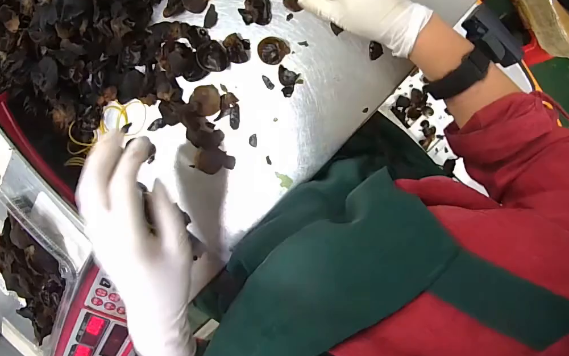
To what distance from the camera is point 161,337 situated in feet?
0.823

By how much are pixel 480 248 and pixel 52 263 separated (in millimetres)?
335

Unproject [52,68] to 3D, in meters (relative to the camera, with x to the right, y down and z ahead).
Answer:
(-0.266, -0.108, 0.315)

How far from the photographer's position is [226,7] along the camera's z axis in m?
0.349

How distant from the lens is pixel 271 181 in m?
0.390

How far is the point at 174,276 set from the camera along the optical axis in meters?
0.247

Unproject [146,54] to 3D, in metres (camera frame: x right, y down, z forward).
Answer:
(-0.159, -0.132, 0.354)

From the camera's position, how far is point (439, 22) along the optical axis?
0.284 meters

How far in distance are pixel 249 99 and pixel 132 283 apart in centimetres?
22.5

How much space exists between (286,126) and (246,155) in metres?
0.055

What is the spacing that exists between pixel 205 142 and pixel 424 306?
0.278 metres

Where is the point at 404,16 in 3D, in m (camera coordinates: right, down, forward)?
(0.108, -0.146, 0.281)

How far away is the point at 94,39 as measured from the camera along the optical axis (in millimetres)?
324

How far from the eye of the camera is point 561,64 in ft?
3.742

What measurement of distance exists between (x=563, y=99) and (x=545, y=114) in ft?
4.655

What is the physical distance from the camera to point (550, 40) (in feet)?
1.970

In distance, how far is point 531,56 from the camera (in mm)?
751

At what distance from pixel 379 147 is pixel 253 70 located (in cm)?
16.7
